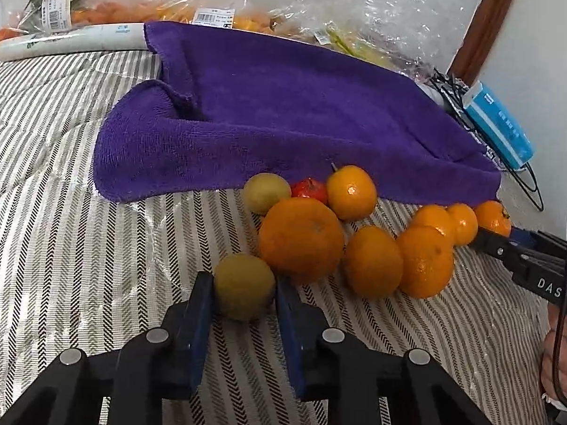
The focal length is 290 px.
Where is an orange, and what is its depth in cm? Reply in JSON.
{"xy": [302, 239], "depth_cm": 11.9}
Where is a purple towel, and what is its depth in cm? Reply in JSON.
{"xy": [239, 105], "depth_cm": 22.7}
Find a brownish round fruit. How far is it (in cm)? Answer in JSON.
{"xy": [372, 260], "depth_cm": 12.5}
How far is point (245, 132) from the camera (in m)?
0.15
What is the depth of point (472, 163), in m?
0.24
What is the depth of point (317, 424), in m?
0.09
